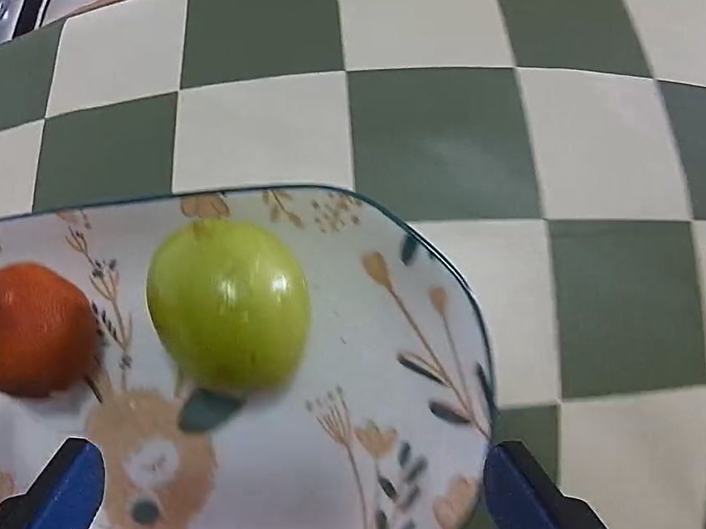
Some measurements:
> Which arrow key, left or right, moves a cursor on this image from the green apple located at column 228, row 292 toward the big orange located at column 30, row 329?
left
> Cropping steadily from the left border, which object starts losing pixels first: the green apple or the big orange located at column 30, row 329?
the big orange
